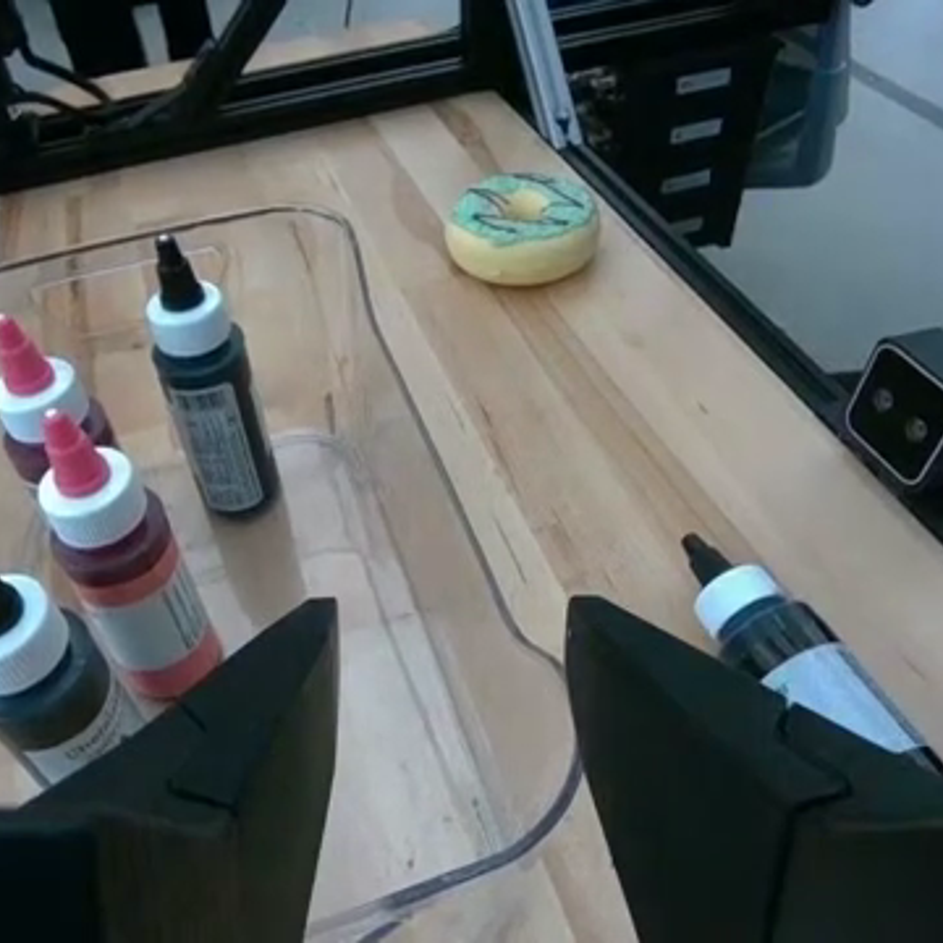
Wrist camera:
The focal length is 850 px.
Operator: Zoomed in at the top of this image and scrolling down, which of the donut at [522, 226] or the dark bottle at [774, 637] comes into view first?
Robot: the donut
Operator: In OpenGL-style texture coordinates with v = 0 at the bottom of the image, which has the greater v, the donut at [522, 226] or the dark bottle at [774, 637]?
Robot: the donut
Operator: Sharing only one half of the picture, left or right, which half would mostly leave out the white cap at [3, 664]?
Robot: right
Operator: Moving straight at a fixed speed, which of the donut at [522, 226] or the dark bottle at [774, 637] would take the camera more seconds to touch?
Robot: the donut
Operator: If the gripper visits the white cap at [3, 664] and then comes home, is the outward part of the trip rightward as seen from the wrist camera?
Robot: no
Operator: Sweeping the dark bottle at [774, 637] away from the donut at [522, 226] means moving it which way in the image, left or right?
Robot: right
